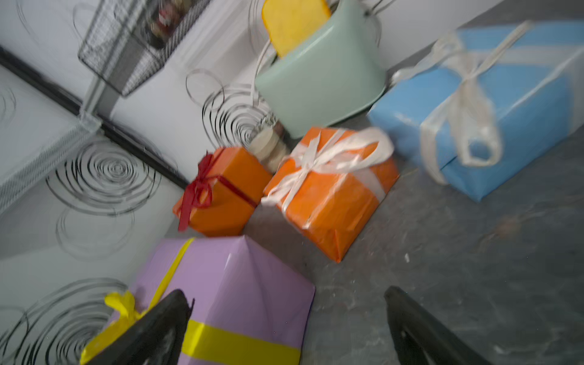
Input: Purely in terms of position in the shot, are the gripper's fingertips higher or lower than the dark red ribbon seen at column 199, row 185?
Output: lower
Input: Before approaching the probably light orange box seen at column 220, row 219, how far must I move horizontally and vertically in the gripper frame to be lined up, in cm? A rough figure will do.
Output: 13 cm left and 16 cm down
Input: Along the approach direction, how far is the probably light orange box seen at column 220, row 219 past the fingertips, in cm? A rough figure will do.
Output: about 27 cm
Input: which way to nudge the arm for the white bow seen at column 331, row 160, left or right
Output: right
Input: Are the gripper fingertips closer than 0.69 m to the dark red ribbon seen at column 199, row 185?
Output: yes
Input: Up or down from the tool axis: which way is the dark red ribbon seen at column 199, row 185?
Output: down
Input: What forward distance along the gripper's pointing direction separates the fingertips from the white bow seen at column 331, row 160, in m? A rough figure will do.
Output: about 0.17 m
